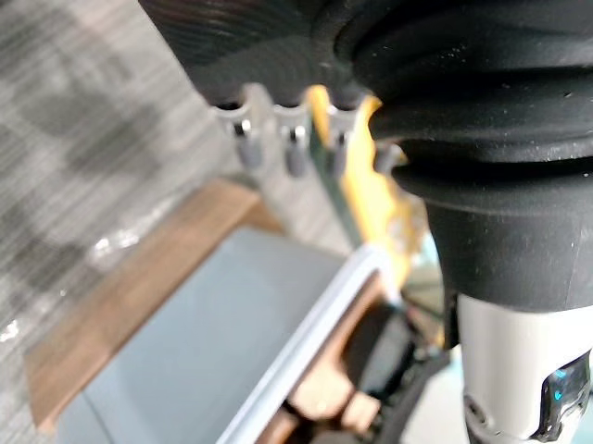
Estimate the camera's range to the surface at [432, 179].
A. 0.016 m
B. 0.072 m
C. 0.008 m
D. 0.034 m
B
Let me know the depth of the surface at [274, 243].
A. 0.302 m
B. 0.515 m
B
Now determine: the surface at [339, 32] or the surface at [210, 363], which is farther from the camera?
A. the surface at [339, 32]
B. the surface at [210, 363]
B
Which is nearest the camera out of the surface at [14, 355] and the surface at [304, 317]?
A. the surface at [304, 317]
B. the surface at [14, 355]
A
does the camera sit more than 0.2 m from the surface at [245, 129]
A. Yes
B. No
B
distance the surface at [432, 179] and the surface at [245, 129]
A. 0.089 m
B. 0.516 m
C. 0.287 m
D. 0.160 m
A
